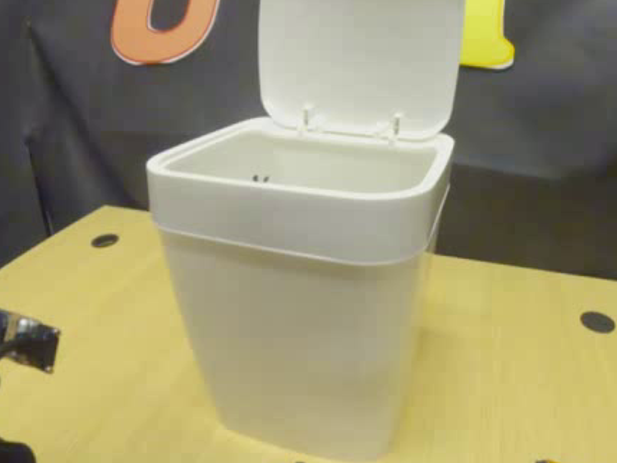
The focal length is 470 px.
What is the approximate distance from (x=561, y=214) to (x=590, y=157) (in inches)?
4.54

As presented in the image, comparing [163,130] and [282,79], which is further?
[163,130]

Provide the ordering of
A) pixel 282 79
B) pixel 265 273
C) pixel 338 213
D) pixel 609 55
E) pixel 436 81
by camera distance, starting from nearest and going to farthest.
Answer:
1. pixel 338 213
2. pixel 265 273
3. pixel 436 81
4. pixel 282 79
5. pixel 609 55

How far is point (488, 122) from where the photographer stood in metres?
0.62

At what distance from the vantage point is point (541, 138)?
0.59m

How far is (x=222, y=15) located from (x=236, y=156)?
0.48 meters

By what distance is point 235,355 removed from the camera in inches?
13.32

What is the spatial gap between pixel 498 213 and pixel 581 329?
0.803 ft

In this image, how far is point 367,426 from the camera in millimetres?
337

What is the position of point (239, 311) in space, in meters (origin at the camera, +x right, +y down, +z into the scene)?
(-0.049, 0.061, 0.312)

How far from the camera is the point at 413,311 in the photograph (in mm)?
304

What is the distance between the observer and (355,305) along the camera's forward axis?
0.915 feet

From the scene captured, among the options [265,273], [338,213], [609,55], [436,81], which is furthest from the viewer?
[609,55]

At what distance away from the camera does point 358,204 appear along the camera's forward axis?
0.813 feet

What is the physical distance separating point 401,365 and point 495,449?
16.4cm

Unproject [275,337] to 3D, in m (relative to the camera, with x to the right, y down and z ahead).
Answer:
(-0.025, 0.082, 0.312)

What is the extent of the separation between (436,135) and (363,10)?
0.482ft

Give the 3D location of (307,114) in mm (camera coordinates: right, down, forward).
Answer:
(-6, -126, 428)

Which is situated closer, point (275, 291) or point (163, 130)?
point (275, 291)

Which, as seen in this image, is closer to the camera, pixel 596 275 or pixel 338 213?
pixel 338 213

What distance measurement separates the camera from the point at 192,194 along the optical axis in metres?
0.28

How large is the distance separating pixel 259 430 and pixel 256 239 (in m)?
0.22

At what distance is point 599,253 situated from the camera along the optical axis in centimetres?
63.3
